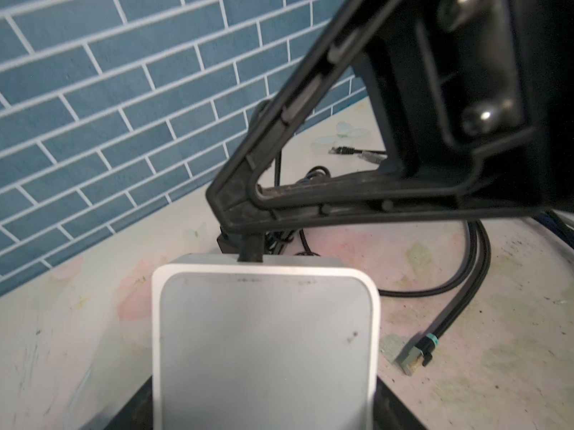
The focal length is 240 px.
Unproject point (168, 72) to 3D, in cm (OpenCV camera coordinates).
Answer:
(-20.1, -22.1, 40.0)

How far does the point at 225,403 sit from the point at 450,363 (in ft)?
0.825

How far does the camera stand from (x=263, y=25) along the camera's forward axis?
18.29 inches

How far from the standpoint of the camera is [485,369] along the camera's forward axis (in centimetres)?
23.1

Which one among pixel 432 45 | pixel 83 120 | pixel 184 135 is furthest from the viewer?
pixel 184 135

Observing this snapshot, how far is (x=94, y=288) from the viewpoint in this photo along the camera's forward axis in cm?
34.1

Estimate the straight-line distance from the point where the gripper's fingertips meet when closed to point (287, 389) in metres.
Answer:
0.025

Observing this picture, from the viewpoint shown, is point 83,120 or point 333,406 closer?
point 333,406

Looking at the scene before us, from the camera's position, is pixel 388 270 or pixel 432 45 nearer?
pixel 432 45

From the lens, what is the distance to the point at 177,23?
0.381m

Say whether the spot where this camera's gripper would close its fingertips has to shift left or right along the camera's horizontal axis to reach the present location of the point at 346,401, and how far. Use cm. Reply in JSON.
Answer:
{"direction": "right", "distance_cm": 2.9}

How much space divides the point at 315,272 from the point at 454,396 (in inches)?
9.42

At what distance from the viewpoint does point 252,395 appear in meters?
0.068

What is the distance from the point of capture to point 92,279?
0.352 metres

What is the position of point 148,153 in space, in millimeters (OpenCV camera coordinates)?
(-262, -106, 434)

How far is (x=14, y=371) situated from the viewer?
25.9 centimetres

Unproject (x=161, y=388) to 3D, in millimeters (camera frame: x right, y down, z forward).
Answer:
(-38, 49, 65)

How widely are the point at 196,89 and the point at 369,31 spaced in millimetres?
460

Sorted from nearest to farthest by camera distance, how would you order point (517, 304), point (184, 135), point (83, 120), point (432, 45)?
1. point (432, 45)
2. point (517, 304)
3. point (83, 120)
4. point (184, 135)

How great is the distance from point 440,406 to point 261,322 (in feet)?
0.773

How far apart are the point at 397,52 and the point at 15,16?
0.456 meters

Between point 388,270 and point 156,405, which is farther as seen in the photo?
point 388,270

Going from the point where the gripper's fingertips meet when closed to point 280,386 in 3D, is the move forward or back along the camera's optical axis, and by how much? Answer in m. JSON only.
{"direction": "back", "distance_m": 0.020}

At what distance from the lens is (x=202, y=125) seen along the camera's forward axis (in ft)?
1.556

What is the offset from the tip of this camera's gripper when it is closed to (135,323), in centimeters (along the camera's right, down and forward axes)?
(-19.2, 7.7, 20.3)

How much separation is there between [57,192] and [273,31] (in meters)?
0.472

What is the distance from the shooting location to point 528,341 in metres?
0.245
